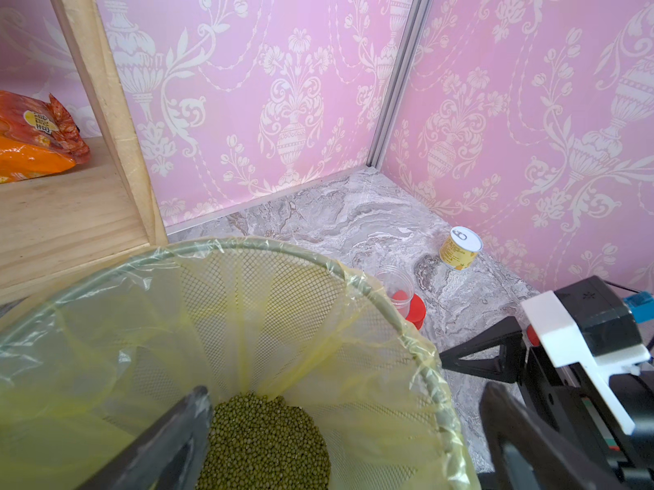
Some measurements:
How far is the point at (586, 188) from where the picture was taken?
A. 52.1 centimeters
B. 110.3 centimeters
C. 75.8 centimeters
Answer: A. 52.1 centimeters
Guess how far the point at (644, 101) is from the lens.
A. 42.4 centimeters
B. 91.1 centimeters
Answer: A. 42.4 centimeters
Which sits in front relative to the camera, the point at (210, 395) or the point at (239, 285)?
A. the point at (210, 395)
B. the point at (239, 285)
Answer: B. the point at (239, 285)
